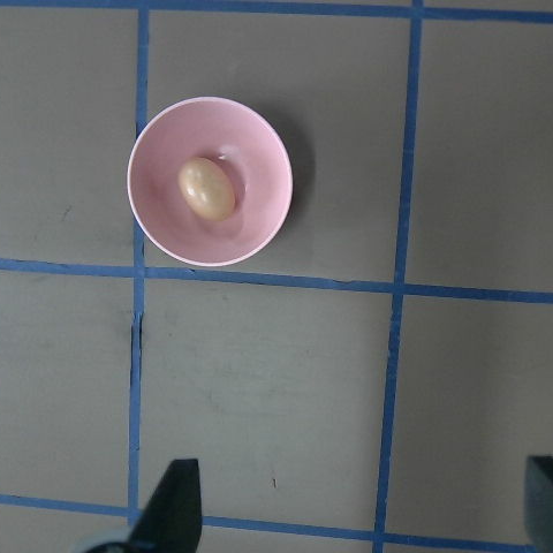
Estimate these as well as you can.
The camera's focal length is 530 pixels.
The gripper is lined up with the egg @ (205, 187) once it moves 11.1 centimeters to the left and 10.4 centimeters up.
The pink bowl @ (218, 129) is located 36.0 centimeters from the end effector's fingertips.
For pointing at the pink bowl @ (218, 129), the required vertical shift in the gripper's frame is up.
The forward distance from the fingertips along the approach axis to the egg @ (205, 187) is 31.9 centimeters.
